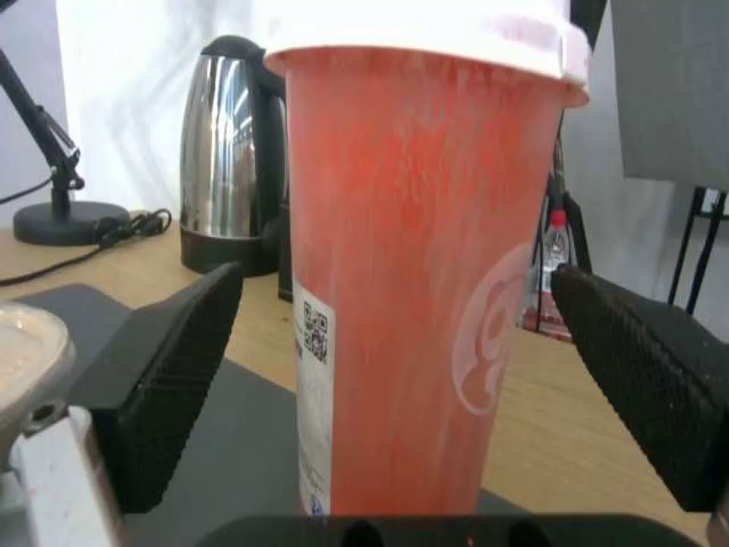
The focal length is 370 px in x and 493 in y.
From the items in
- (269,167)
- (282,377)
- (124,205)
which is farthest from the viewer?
(124,205)

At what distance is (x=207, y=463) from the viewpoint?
0.230 meters

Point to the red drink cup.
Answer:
(425, 289)

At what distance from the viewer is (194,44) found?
0.659 metres

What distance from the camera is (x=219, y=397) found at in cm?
28.5

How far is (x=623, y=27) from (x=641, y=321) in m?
1.594

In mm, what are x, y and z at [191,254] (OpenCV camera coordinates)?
(-241, -19, 512)

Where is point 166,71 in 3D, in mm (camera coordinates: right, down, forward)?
(-380, -289, 705)

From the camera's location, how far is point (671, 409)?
0.082 meters

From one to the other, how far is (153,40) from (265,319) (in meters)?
0.560

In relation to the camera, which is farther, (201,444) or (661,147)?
(661,147)

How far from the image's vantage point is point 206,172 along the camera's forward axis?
0.482 metres

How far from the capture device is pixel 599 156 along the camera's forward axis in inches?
86.22

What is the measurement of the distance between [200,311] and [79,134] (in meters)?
1.020

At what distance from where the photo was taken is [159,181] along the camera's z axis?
0.767 metres

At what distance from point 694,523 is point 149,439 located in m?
0.307

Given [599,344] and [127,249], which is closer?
[599,344]

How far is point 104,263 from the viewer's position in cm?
50.0
